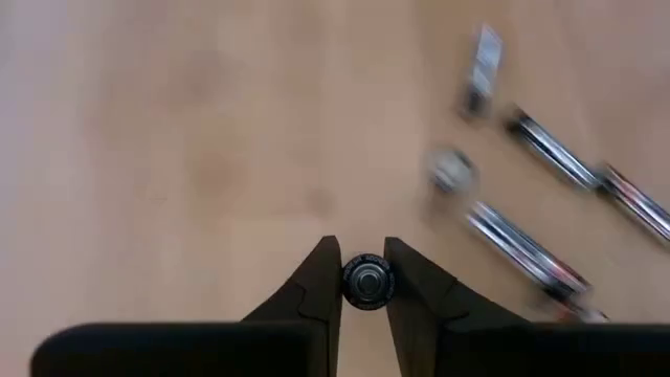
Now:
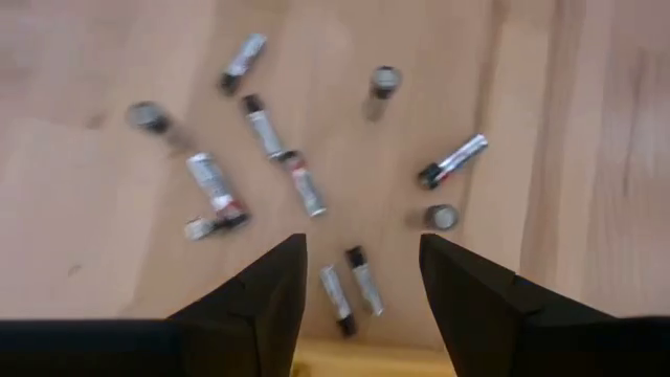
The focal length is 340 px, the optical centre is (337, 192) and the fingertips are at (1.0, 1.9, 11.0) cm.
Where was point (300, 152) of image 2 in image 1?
[607, 164]
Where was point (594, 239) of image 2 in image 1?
out of view
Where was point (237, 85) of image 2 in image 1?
[483, 105]
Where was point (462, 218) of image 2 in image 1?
out of view
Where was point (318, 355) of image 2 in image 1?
out of view
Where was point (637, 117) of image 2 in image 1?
out of view
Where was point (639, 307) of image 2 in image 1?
out of view
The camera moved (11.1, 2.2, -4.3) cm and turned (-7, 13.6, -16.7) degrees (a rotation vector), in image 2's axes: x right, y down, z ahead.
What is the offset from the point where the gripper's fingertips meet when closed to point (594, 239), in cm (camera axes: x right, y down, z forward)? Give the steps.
Same point in image 1: out of view, so can't triangulate
Estimated depth ≈ 21.9 cm
Right of the camera ≈ 16.7 cm
Down from the camera ≈ 3.1 cm
Offset = (right, down, depth) - fingertips = (16.7, 3.1, 21.9) - (1.0, 1.9, 11.0) = (15.7, 1.2, 10.9) cm
Would the fingertips close on that exact spot? no
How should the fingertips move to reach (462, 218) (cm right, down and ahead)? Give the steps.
Same point in image 1: out of view, so can't triangulate
Estimated depth ≈ 21.1 cm
Right of the camera = (x - centre x) × depth / focal length = (462 - 337) × 21.1 / 340 = 7.8 cm
Down from the camera = (y - centre y) × depth / focal length = (218 - 192) × 21.1 / 340 = 1.6 cm
Offset = (right, down, depth) - fingertips = (7.8, 1.6, 21.1) - (1.0, 1.9, 11.0) = (6.8, -0.3, 10.1) cm
Would the fingertips close on that exact spot? no
